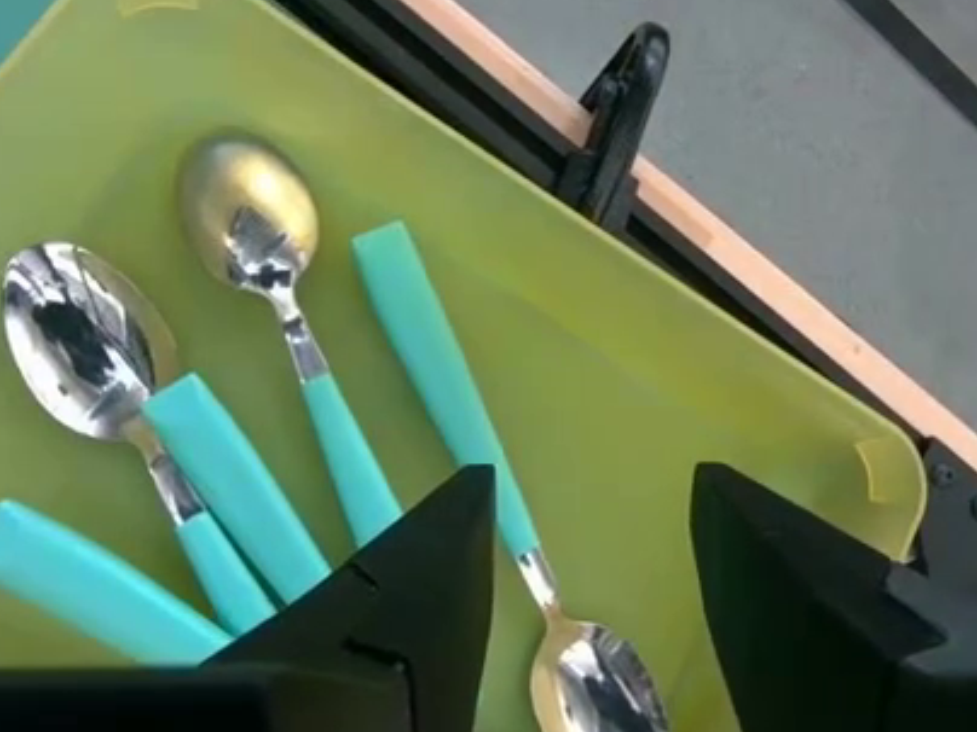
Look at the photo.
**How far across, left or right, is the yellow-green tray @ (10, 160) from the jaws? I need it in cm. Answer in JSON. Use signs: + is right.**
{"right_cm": -13.8}

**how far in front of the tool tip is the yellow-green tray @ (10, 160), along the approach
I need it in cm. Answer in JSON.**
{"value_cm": 9.9}

